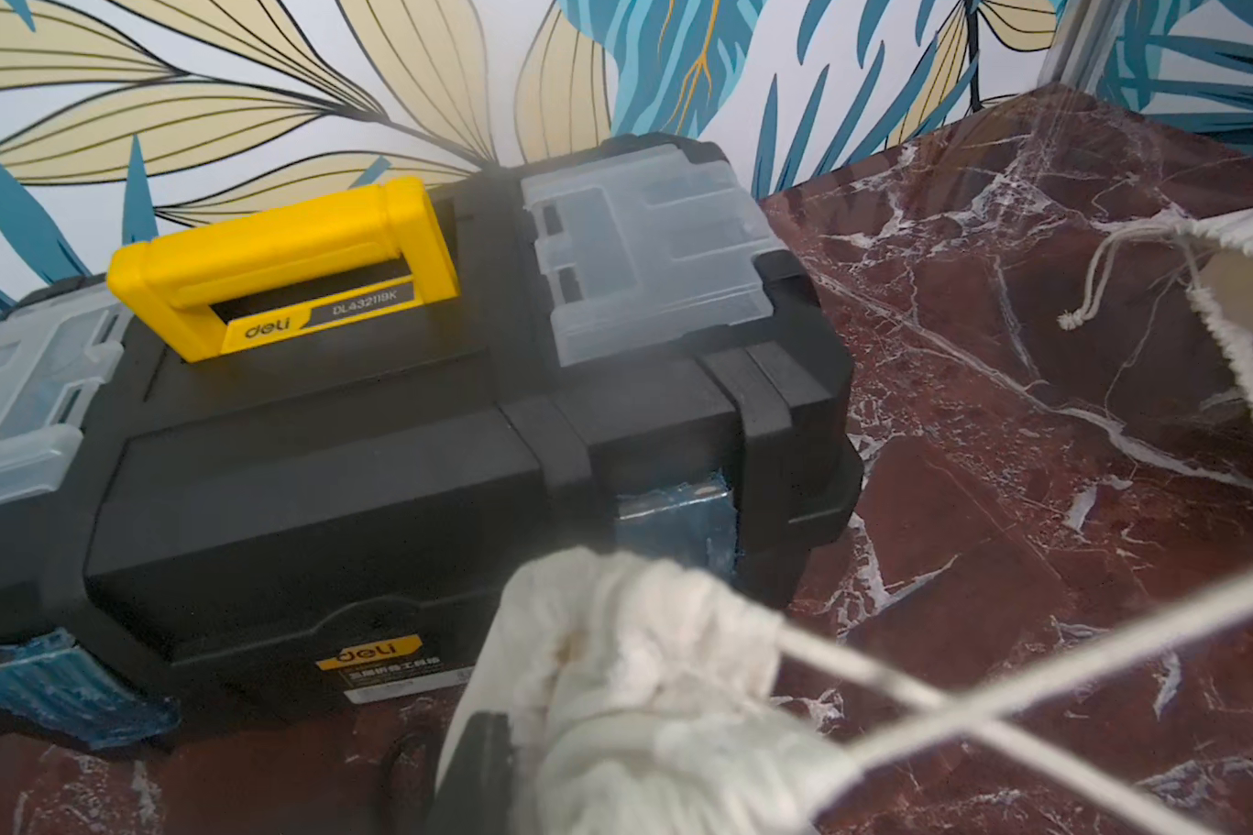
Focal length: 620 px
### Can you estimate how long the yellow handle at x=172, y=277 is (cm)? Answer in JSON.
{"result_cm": 12.3}

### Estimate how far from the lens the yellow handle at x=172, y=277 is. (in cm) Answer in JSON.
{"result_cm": 23.0}

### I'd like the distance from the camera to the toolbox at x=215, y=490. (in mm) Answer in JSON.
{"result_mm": 223}

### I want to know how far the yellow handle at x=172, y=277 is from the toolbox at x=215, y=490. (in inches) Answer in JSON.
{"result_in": 3.0}

